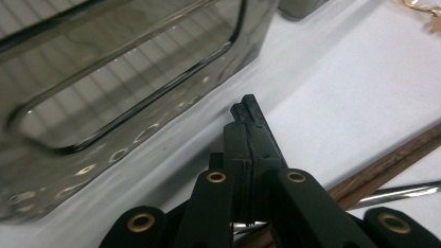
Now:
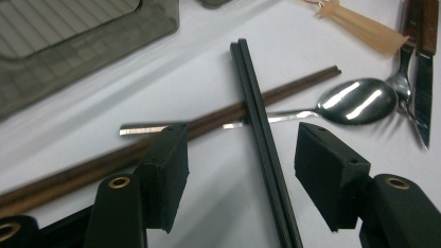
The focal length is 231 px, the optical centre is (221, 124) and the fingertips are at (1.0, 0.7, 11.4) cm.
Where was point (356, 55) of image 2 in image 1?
out of view
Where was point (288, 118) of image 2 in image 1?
[419, 194]
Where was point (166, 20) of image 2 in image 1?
[250, 50]
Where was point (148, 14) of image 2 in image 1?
[239, 49]
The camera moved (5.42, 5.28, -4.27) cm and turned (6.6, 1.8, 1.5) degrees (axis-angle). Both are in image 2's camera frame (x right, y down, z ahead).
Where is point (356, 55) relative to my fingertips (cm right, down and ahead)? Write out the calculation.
In image 1: out of view, so can't triangulate
Depth ≈ 20.7 cm
Right of the camera ≈ 12.2 cm
Down from the camera ≈ -6.3 cm
From the fingertips = (right, down, depth) − fingertips = (12.2, -6.3, 20.7) − (1.0, 0.7, 11.4) = (11.2, -7.0, 9.3) cm
If I closed now, would that point be between the fingertips? no
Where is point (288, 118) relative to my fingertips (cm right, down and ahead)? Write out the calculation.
In image 1: (419, 194)
Lens distortion: small
With the camera's turn undone = (419, 194) rotated by (-6.6, -1.8, -1.5) degrees = (417, 217)
Parallax in x = 417 − 288 = 129 px
Pixels from centre = 417 − 221 = 196 px
Depth = (focal length × move right − pixels from centre × move ahead) ÷ parallax = (231 × 5.42 − 196 × (-4.27)) ÷ 129 = (1252.02 − (-836.92)) ÷ 129 = 2088.94 ÷ 129 = 16.2 cm
Right of the camera = (x − centre x) × depth ÷ focal length = (288 − 221) × 16.2 ÷ 231 = 4.7 cm
Down from the camera = (y − centre y) × depth ÷ focal length = (118 − 124) × 16.2 ÷ 231 = -0.4 cm
From the fingertips = (right, down, depth) − fingertips = (4.7, -0.4, 16.2) − (1.0, 0.7, 11.4) = (3.7, -1.1, 4.8) cm
If I closed now, would that point be between the fingertips? no
